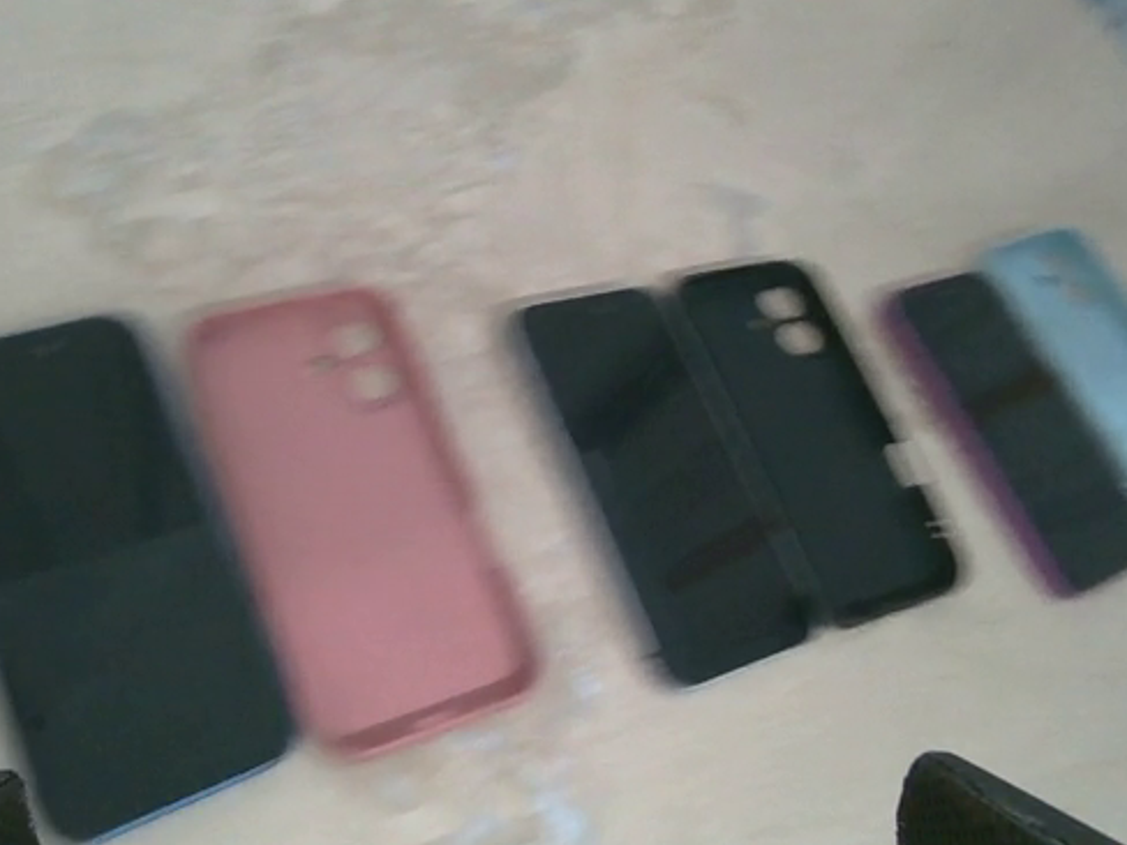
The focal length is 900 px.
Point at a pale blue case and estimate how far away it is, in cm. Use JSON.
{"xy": [1079, 317], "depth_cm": 43.9}
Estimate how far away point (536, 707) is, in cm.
27.8
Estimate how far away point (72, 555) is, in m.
0.249
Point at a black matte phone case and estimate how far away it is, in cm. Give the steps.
Pixel: (802, 414)
Edge pixels: (725, 268), (900, 607)
Size in pixels = √((900 - 725)² + (607 - 268)²) = 382 px
True size ≈ 15.1 cm
Depth = focal length · true size / size in pixels = 900 · 15.1 / 382 = 35.6 cm
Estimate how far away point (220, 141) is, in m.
0.332
